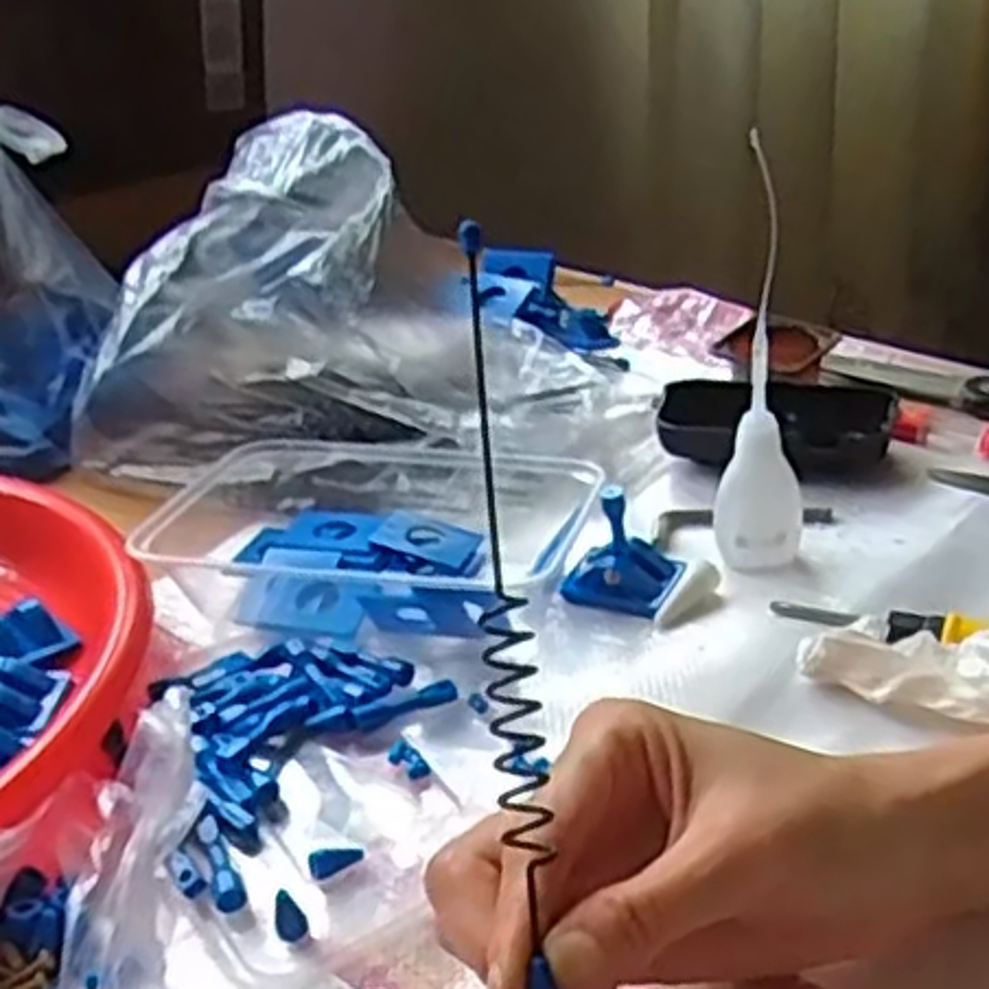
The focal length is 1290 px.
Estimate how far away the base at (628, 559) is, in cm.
50.7
